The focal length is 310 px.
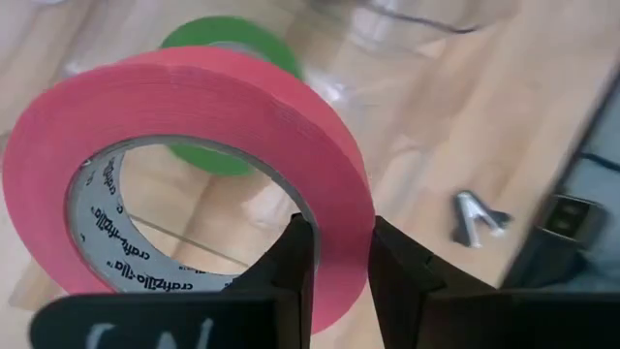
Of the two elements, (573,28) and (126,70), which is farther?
(573,28)

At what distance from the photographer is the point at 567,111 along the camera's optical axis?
352mm

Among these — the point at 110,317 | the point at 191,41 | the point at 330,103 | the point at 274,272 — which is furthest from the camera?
the point at 330,103

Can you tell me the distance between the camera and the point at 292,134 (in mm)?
82

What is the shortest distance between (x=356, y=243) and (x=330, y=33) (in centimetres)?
23.8

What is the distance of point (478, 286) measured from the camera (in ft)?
0.20

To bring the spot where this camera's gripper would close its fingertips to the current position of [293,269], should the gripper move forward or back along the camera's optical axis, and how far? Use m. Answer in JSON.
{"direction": "back", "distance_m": 0.042}

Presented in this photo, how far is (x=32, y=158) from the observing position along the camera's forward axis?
0.09m

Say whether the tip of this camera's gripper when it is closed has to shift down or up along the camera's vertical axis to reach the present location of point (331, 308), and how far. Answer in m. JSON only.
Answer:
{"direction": "down", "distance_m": 0.026}

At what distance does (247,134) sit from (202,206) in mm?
212

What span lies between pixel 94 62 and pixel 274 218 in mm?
193

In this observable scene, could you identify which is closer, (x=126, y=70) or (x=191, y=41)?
(x=126, y=70)

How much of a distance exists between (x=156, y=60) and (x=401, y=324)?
8.4 centimetres

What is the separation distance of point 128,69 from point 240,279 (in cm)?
5.6

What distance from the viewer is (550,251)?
0.34m

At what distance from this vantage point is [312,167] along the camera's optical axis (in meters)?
0.09

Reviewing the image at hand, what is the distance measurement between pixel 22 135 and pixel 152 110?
3.8 cm

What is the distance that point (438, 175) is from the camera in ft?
1.06

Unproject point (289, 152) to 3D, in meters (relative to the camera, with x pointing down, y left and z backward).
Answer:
(-0.007, 0.006, -0.085)

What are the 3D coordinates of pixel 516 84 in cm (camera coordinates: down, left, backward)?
(-9.9, -21.9, -33.3)

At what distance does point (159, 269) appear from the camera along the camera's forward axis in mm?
133

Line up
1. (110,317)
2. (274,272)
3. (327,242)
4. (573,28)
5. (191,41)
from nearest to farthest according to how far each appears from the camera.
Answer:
(110,317) < (274,272) < (327,242) < (191,41) < (573,28)

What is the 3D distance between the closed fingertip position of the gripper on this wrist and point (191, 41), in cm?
19.1

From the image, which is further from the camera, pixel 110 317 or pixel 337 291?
pixel 337 291

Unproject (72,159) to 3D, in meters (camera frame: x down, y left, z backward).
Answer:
(-0.005, 0.067, -0.086)

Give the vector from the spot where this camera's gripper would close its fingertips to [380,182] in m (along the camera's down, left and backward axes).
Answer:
(-0.014, -0.057, -0.201)

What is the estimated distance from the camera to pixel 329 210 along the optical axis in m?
0.09
